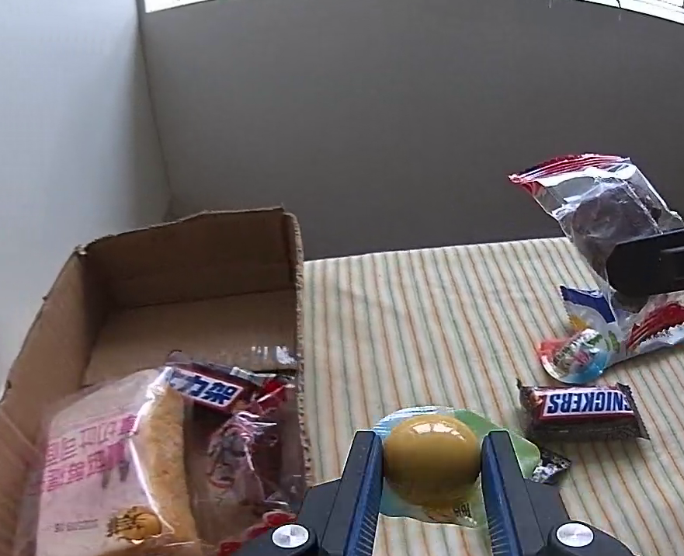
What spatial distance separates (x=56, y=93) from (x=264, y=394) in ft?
1.270

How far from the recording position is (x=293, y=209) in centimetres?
80.5

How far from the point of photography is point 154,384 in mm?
223

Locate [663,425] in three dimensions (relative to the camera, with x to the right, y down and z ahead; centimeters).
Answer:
(18.5, 8.5, 22.3)

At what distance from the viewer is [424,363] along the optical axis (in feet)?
0.920

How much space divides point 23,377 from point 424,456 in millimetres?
233

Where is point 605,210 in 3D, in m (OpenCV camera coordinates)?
(0.089, -0.025, 0.145)

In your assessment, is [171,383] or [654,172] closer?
[171,383]

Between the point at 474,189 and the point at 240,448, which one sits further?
the point at 474,189

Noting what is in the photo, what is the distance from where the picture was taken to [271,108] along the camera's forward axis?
0.698 meters

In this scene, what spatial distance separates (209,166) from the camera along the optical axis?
0.745m

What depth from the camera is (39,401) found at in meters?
0.233

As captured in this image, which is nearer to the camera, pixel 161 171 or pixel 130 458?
pixel 130 458

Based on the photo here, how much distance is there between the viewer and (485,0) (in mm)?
614

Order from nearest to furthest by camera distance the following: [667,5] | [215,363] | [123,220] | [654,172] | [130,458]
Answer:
[130,458]
[215,363]
[123,220]
[654,172]
[667,5]

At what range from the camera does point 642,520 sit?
0.179 metres

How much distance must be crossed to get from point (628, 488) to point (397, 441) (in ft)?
0.551

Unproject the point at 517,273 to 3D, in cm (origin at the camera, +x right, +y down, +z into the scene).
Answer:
(13.1, -0.4, 34.1)

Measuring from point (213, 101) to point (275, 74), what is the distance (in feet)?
0.336

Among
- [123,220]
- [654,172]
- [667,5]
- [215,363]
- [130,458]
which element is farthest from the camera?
[667,5]

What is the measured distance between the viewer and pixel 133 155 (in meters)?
0.605

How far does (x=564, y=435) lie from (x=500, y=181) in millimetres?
656

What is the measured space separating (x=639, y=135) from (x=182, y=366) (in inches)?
34.40
